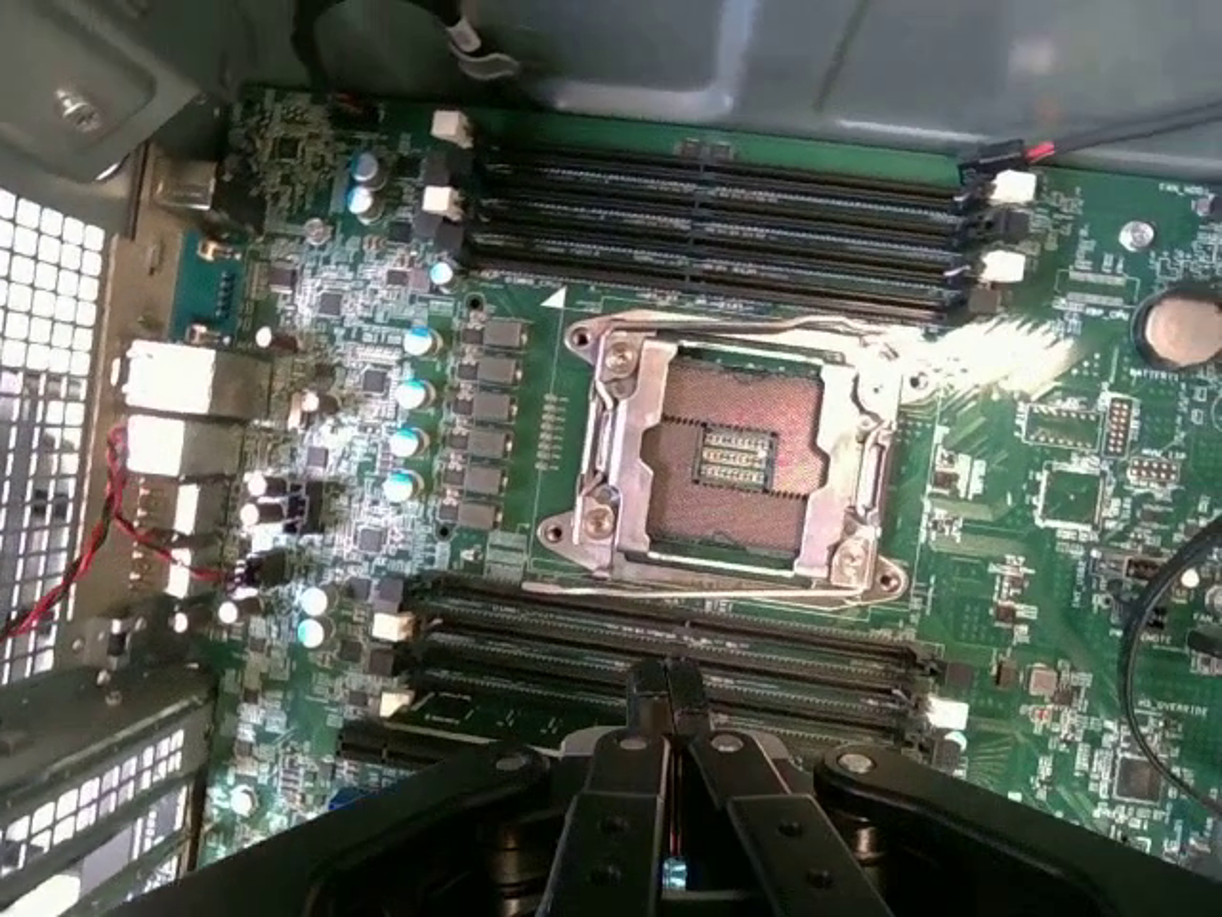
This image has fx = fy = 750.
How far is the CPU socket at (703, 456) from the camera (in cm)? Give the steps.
True span ≈ 8.3 cm
Edge pixels: (582, 451), (887, 464)
Apparent span = √((887 - 582)² + (464 - 451)²) = 305 px
Distance = focal length × true span / apparent span = 750 × 8.3 / 305 = 20.4 cm
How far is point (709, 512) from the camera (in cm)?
20.8
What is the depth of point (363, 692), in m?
0.220
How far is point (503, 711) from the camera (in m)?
0.202
